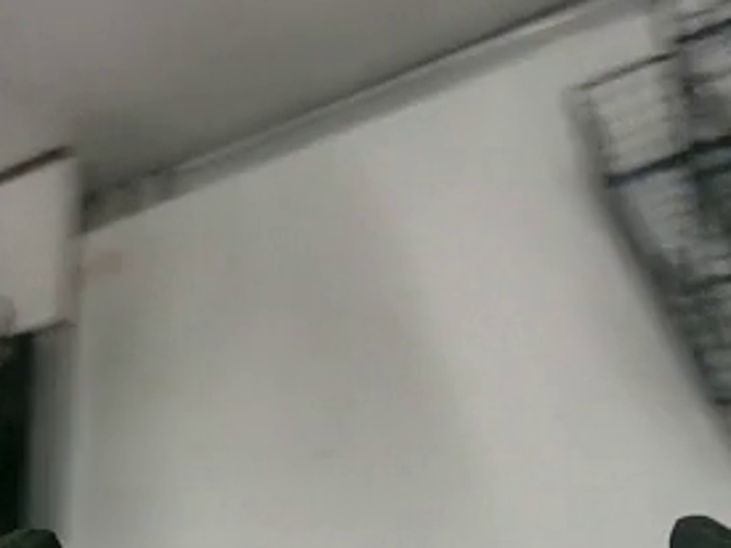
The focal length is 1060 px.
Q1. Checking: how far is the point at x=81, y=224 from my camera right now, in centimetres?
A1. Roughly 82.0 centimetres.

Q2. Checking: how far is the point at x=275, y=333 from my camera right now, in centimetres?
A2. Roughly 63.5 centimetres.

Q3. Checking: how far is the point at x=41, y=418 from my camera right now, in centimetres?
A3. Roughly 65.2 centimetres.

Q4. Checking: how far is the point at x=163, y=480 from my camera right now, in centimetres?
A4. Roughly 58.3 centimetres.

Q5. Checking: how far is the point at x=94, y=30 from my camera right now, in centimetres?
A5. Roughly 83.6 centimetres.

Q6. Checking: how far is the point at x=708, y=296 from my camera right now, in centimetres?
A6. Roughly 53.4 centimetres.

